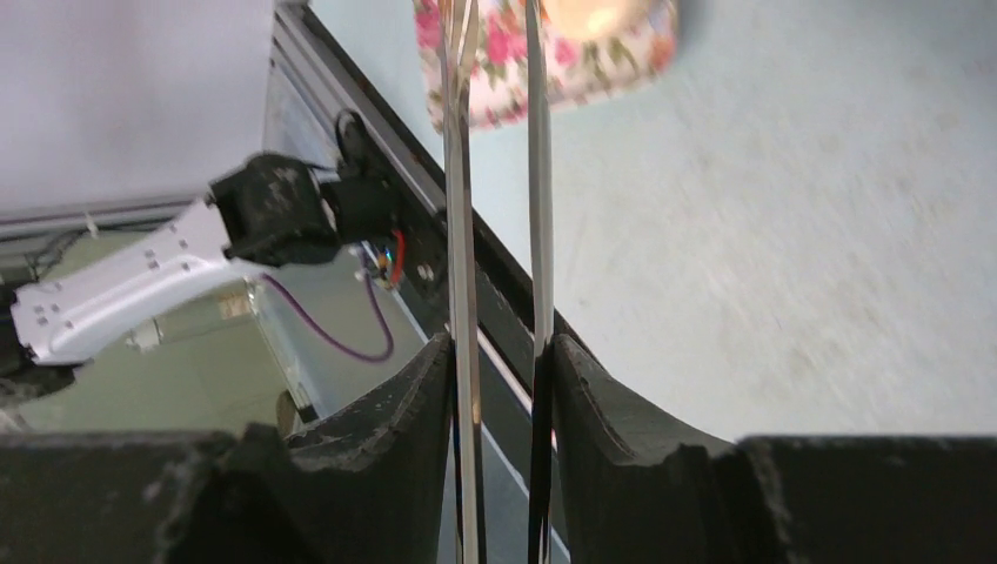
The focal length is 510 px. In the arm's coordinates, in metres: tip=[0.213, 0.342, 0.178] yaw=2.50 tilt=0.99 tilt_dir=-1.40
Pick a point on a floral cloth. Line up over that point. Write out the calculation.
Floral cloth: pixel (600, 67)
Spot straight below the gripper: (750, 256)
Gap right in the image ≈ -0.094 m
Gap up in the image ≈ 0.099 m
Image right, in the arm's axes = (cos(yaw), sin(yaw)) = (cos(2.50), sin(2.50)) = (-0.801, 0.598)
Image up, in the arm's axes = (-sin(yaw), cos(yaw)) = (-0.598, -0.801)
Move = gap right × image right + gap up × image up = -0.094 × (-0.801, 0.598) + 0.099 × (-0.598, -0.801) = (0.016, -0.136) m
Target = tip + move = (0.213, 0.342) + (0.016, -0.136) = (0.229, 0.206) m
Distance to move = √(0.016² + (-0.136)²) = 0.137 m
Lined up before the move (within 0.02 m)? 0.137 ≥ 0.02, so no
